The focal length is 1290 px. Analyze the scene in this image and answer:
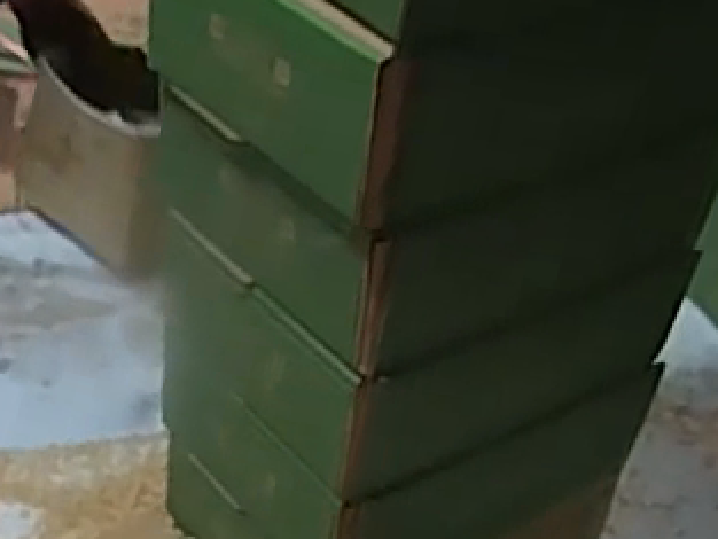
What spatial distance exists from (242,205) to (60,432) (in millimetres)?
370

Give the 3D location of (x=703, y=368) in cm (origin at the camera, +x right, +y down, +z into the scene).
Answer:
(29.9, 8.7, 114.2)

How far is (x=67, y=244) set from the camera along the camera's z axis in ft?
3.82

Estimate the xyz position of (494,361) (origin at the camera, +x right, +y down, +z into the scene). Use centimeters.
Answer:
(7.2, 4.9, 69.6)

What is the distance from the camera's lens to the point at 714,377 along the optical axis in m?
1.13

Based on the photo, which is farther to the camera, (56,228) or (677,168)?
(56,228)

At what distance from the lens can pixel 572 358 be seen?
746 millimetres

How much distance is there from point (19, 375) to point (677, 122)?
22.78 inches

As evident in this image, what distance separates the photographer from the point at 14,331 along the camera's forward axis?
1064mm

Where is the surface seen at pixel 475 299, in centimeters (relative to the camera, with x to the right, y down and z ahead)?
(5.9, 1.5, 65.9)

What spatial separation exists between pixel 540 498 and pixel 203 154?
31.8 cm

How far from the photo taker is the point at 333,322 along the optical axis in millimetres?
643

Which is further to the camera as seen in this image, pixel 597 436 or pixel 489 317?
pixel 597 436

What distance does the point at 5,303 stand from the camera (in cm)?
108.9

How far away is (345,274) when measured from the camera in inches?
24.45

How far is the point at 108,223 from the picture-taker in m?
1.13

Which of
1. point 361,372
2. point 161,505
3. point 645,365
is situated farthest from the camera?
point 161,505

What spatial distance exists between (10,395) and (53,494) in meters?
0.12

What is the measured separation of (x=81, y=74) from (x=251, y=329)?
0.59 m

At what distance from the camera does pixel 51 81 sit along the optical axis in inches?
44.09

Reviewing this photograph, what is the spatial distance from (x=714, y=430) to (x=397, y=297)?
53.4 cm

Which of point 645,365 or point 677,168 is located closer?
point 677,168

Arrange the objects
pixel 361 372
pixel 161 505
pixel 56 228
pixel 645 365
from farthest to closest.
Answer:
pixel 56 228 → pixel 161 505 → pixel 645 365 → pixel 361 372
